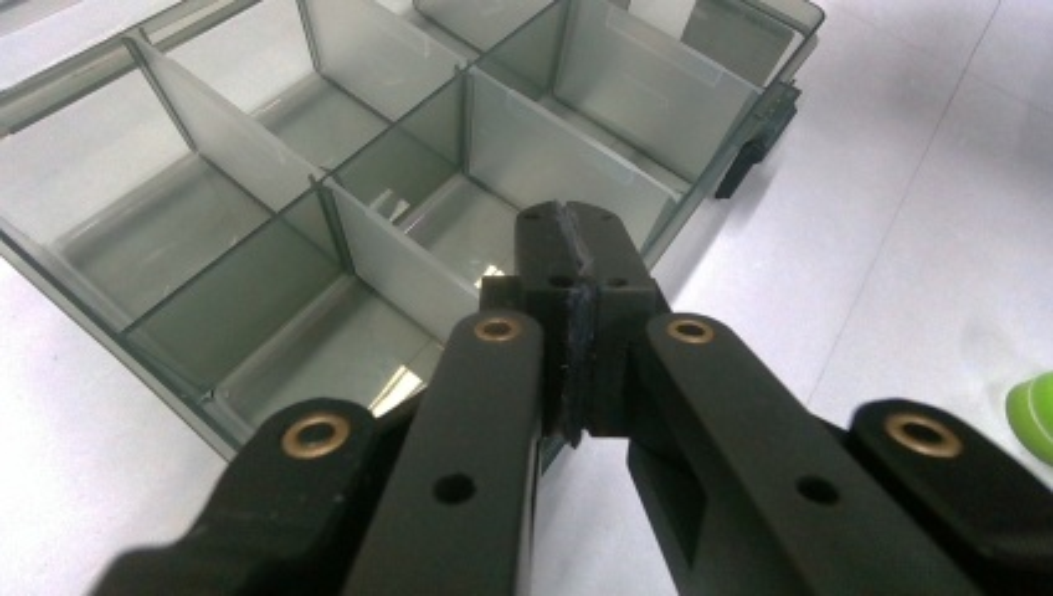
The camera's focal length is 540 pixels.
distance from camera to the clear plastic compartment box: 15.8 centimeters
